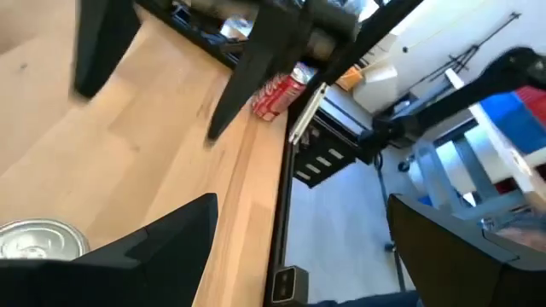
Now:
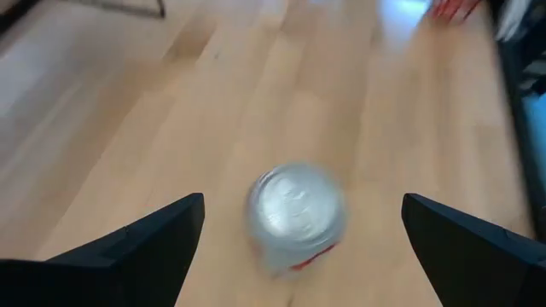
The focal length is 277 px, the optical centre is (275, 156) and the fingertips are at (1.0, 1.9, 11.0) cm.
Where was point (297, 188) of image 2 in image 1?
[40, 246]
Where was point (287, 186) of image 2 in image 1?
[30, 242]
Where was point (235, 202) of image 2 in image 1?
out of view
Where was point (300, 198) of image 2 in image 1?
[39, 256]
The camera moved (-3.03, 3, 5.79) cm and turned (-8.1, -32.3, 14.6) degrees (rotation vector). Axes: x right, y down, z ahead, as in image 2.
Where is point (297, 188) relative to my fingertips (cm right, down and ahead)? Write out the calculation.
In image 1: (40, 246)
Lens distortion: small
With the camera's turn undone = (40, 246) rotated by (8.1, 32.3, -14.6) degrees = (256, 215)
Parallax in x = 256 - 297 = -41 px
Pixels from centre = 256 - 275 = -19 px
Depth = (focal length * move right - pixels from centre * move ahead) / parallax = (277 * (-3.03) - (-19) * 5.79) / (-41) = (-839.31 - (-110.01)) / (-41) = -729.3 / (-41) = 17.8 cm
Right of the camera = (x - centre x) * depth / focal length = (297 - 275) * 17.8 / 277 = 1.4 cm
Down from the camera = (y - centre y) * depth / focal length = (188 - 156) * 17.8 / 277 = 2.1 cm
From the fingertips = (right, down, depth) - fingertips = (1.4, 2.1, 17.8) - (1.0, 1.9, 11.0) = (0.4, 0.2, 6.8) cm
Between the fingers? no
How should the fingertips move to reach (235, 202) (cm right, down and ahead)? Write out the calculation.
In image 1: out of view, so can't triangulate
Estimated depth: about 28.9 cm
Right of the camera = (x - centre x) * depth / focal length = (235 - 275) * 28.9 / 277 = -4.2 cm
Down from the camera = (y - centre y) * depth / focal length = (202 - 156) * 28.9 / 277 = 4.8 cm
From the fingertips = (right, down, depth) - fingertips = (-4.2, 4.8, 28.9) - (1.0, 1.9, 11.0) = (-5.2, 2.9, 17.9) cm
Between the fingers? no
